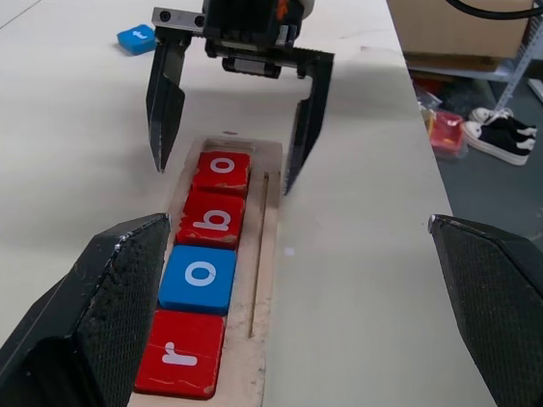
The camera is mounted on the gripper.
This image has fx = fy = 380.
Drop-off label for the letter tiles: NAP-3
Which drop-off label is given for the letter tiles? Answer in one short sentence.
The letter tiles should go to NAP-3.

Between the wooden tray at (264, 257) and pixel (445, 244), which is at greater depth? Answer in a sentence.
I think the wooden tray at (264, 257).

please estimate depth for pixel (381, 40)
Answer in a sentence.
Pixel (381, 40) sits about 40.6 centimeters away.

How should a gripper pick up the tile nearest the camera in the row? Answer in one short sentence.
Grip it gently by its opposite sides and lift it straight up so the neighbouring tile isn't disturbed.

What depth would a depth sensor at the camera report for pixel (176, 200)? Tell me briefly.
About 21.5 centimeters.

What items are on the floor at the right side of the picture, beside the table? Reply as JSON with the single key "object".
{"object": "shoes"}

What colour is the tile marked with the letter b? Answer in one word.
Red

